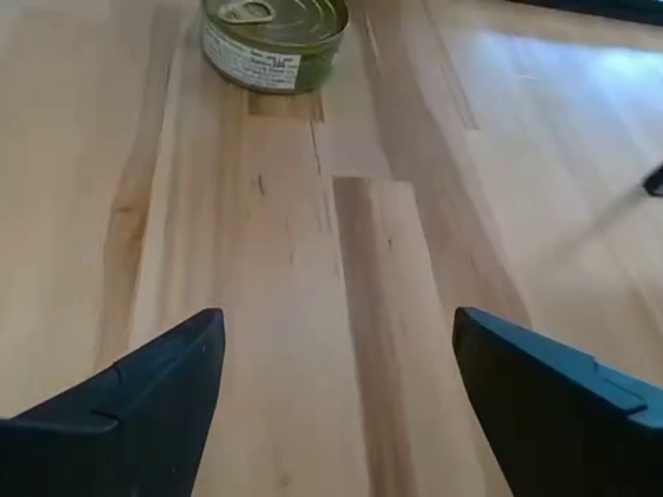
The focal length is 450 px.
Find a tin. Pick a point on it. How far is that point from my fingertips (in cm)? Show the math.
Where the fingertips would meet: at (346, 324), depth ~ 10.9 cm
Tin: at (272, 39), depth ~ 23.9 cm
Ahead = object depth - fingertip depth = 23.9 - 10.9 = 13.0 cm
Right of the fingertips ~ -2.7 cm
Down from the fingertips ~ -13.0 cm
Distance = sqrt(ahead**2 + right**2 + down**2) = sqrt(13.0**2 + (-2.7)**2 + (-13.0)**2) = 18.6 cm
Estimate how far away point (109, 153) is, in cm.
21.7
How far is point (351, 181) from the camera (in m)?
0.236
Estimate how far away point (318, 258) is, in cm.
20.5
